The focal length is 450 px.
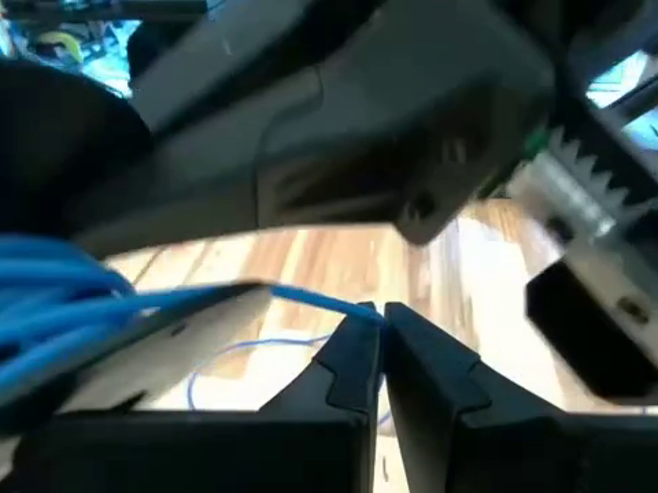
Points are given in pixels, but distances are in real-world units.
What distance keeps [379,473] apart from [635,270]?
0.22 metres

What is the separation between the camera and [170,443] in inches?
1.38

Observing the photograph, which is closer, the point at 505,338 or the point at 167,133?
the point at 167,133

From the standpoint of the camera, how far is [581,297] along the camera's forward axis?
98 millimetres

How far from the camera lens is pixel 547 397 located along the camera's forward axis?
0.960 ft

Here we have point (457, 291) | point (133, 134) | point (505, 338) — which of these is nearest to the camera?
point (133, 134)

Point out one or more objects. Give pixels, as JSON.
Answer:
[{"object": "thin blue-looking cord", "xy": [313, 301]}]

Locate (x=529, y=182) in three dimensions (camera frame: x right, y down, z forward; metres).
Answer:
(0.040, -0.013, 0.087)

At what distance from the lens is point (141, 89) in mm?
75

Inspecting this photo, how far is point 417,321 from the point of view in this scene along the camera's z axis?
91 mm

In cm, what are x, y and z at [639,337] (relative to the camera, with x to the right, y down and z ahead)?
(5.9, 1.7, 8.3)

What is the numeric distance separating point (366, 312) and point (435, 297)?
288 mm

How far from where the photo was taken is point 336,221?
0.324 feet

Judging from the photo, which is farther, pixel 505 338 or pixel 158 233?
pixel 505 338

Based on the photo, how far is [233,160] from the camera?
0.07m

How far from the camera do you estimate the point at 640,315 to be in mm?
82

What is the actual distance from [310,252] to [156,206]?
0.35 meters

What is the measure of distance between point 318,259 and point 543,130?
33.7 centimetres
